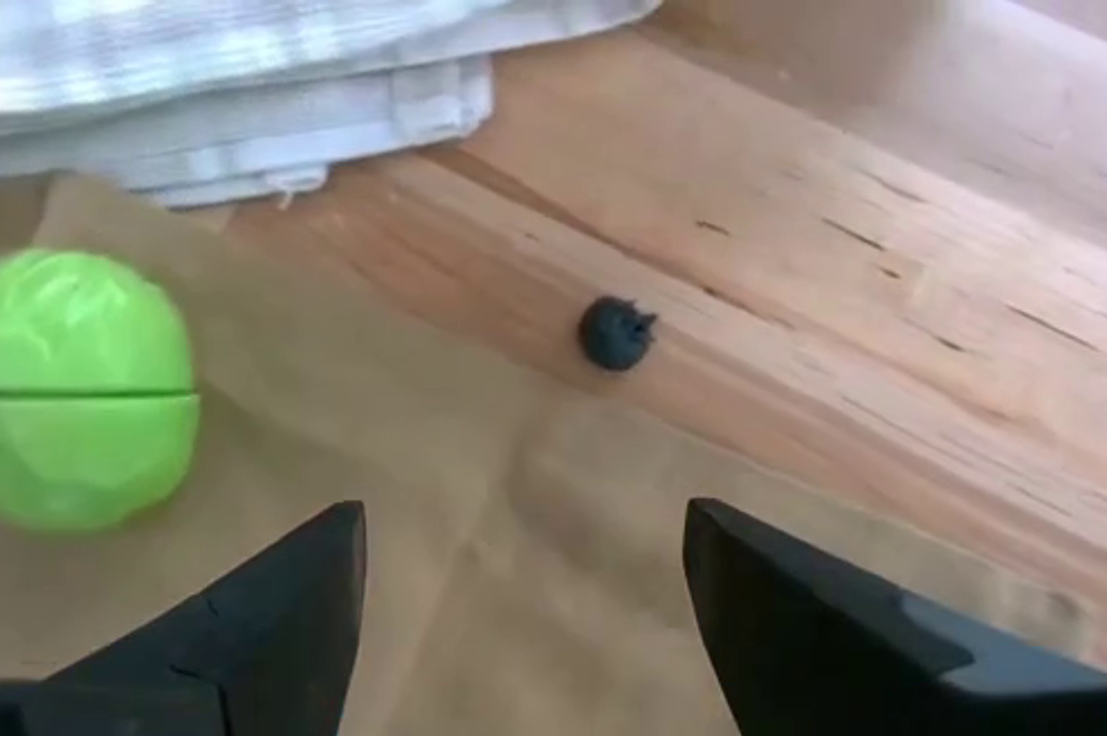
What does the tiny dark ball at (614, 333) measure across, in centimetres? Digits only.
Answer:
1.5
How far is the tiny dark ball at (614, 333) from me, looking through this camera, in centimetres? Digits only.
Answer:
14.7
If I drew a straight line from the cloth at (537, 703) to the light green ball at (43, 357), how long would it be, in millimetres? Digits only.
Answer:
112
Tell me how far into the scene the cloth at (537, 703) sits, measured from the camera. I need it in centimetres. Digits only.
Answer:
14.8
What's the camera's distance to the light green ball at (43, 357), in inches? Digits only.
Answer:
4.7
